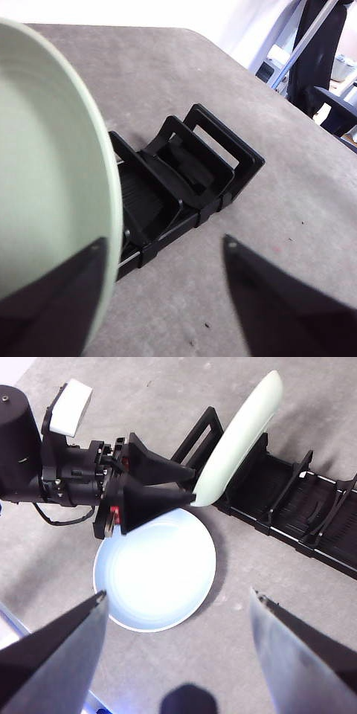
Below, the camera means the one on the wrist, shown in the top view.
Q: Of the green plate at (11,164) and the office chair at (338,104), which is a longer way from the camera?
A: office chair
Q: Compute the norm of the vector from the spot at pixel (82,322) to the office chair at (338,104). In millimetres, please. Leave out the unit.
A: 1265
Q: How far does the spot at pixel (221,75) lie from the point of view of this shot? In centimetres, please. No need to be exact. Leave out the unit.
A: 76
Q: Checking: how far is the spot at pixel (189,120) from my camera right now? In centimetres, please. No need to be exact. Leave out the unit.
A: 44
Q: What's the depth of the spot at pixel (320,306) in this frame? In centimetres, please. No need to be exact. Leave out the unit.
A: 8
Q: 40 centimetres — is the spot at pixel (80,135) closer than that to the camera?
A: Yes
